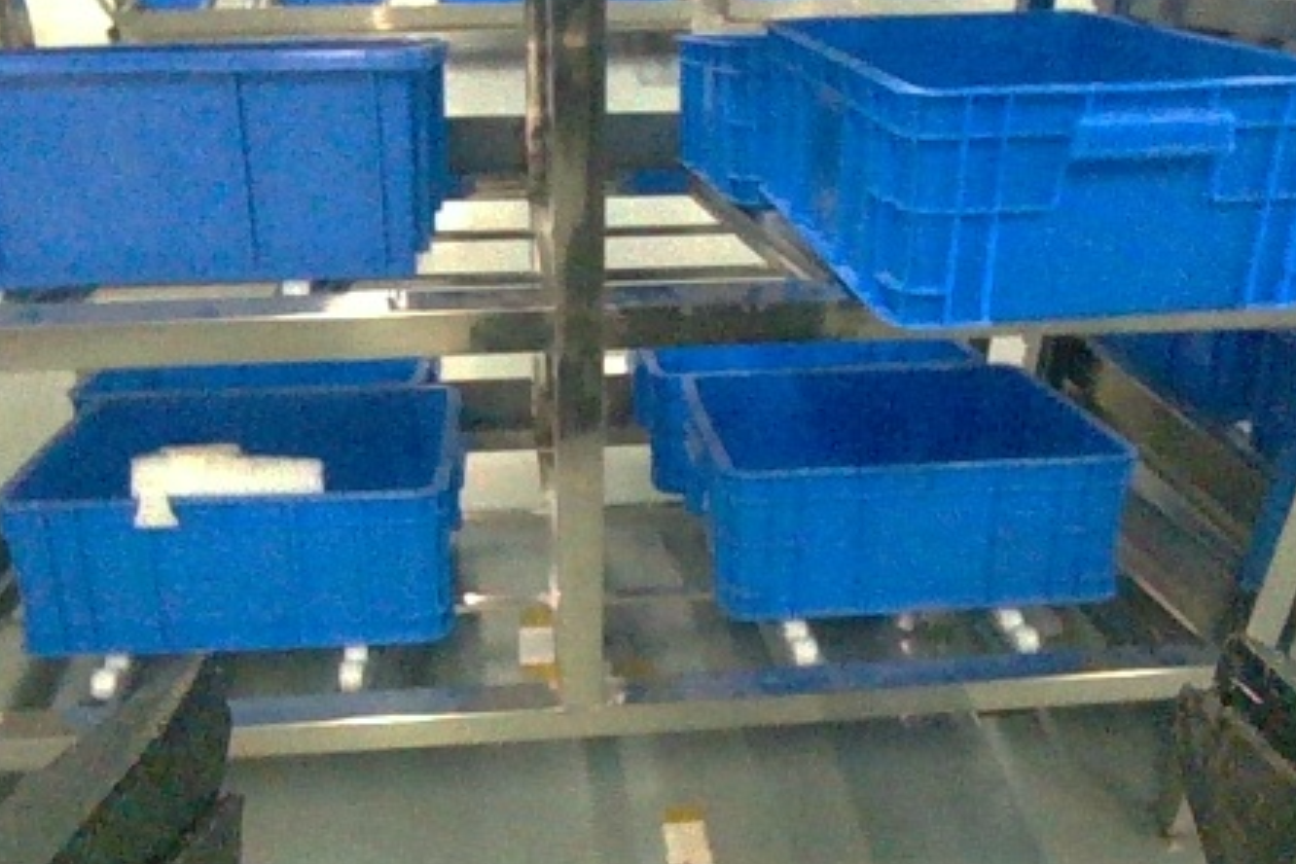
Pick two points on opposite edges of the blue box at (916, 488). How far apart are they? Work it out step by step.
True span ≈ 42.6 cm
Opposite edges: (709, 500), (1132, 477)
Apparent span = √((1132 - 709)² + (500 - 477)²) = 424 px
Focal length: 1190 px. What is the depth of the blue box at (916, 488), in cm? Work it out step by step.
Depth = focal length · true span / apparent span = 1190 · 42.6 / 424 = 119.6 cm
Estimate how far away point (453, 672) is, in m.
1.38
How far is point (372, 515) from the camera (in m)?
1.11
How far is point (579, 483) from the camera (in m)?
0.97
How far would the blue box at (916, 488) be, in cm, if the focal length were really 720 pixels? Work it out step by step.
Depth = focal length · true span / apparent span = 720 · 42.6 / 424 = 72.3 cm
